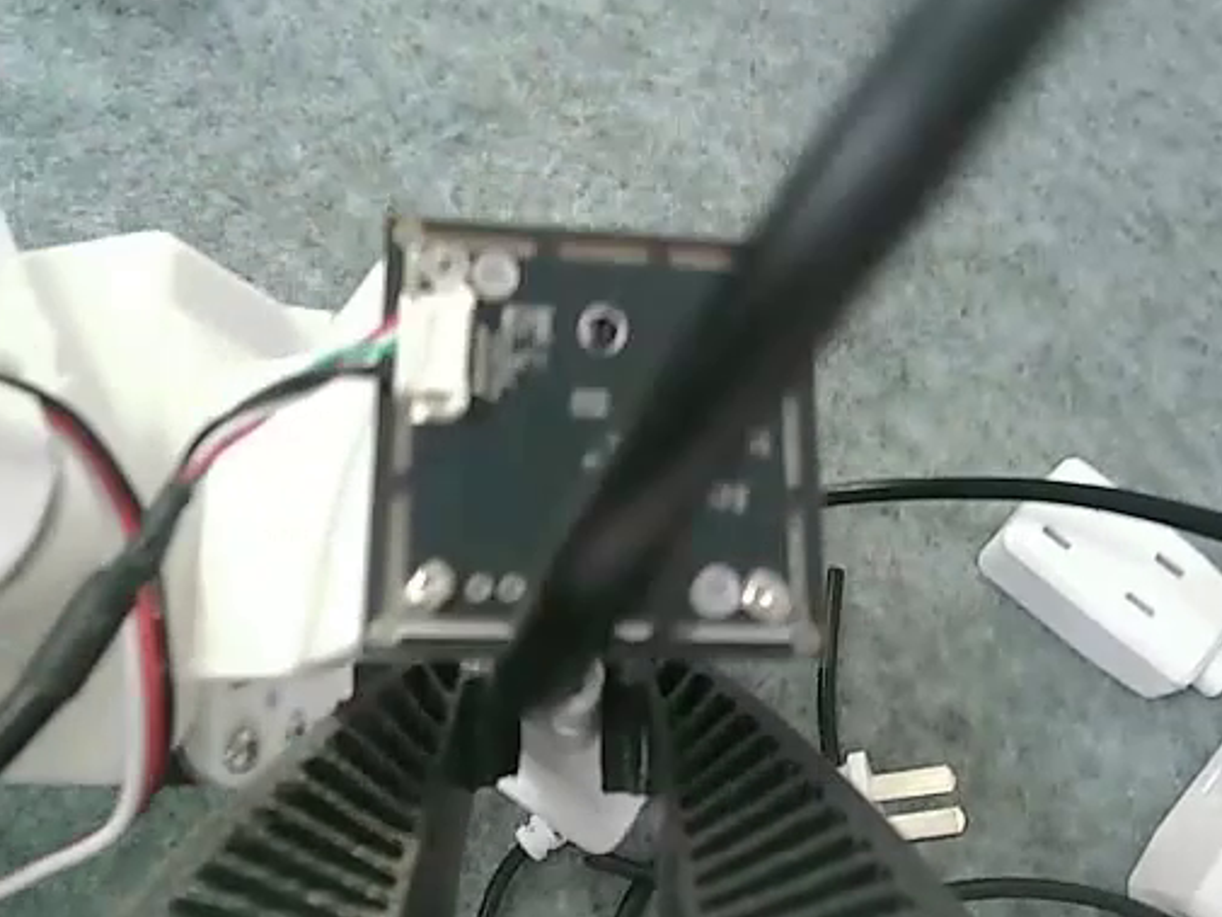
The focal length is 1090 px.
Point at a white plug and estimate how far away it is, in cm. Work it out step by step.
Position in the image: (1116, 584)
Endpoints: (1079, 652), (1172, 531)
Apparent span = sqrt((1172 - 1079)^2 + (652 - 531)^2) = 153 px
Physical span ≈ 3.2 cm
Depth = focal length * physical span / apparent span = 1090 * 3.2 / 153 = 22.8 cm
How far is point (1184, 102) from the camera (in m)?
0.310
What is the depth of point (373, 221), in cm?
26.9
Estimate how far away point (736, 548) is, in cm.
10.3
